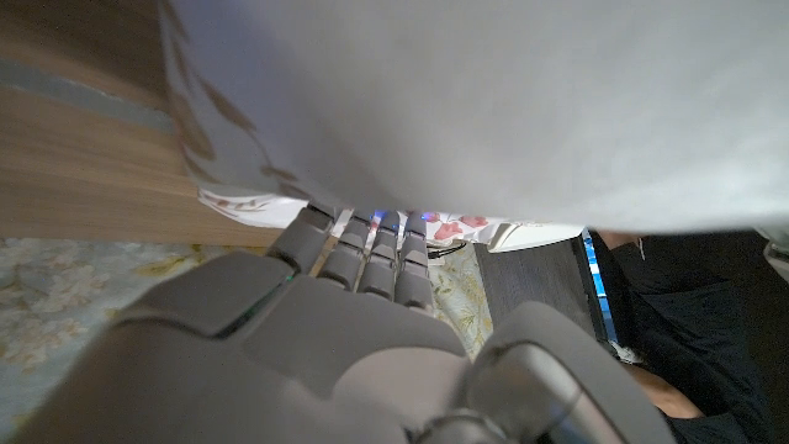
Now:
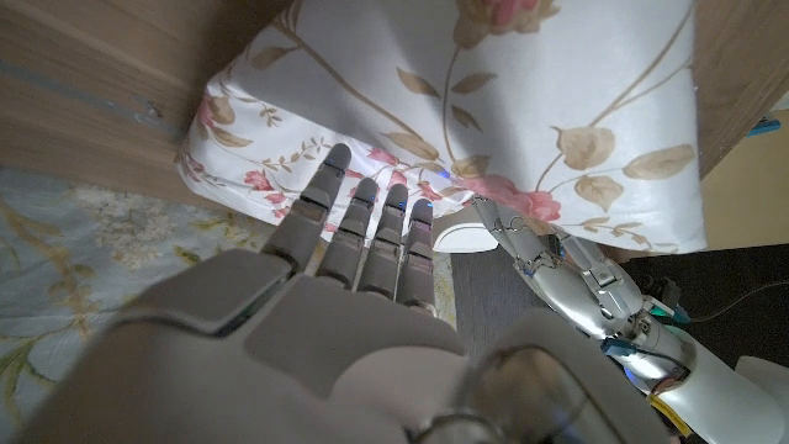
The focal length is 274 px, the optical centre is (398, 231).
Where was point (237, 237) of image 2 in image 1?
hidden
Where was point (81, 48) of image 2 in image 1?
out of view
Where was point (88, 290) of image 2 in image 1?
out of view
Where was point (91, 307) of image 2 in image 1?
out of view
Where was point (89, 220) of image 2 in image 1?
out of view
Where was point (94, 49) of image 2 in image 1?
out of view
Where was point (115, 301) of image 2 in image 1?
out of view
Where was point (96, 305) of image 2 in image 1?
out of view
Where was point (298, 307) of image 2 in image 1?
on the gripper
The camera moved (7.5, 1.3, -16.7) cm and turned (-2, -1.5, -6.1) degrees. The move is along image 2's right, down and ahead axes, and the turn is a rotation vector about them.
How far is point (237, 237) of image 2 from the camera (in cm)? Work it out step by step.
Same point in image 1: hidden, so can't triangulate
Depth by eye ~ 53.8 cm
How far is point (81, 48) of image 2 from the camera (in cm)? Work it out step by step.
Same point in image 1: out of view, so can't triangulate
Depth by eye ~ 18.0 cm
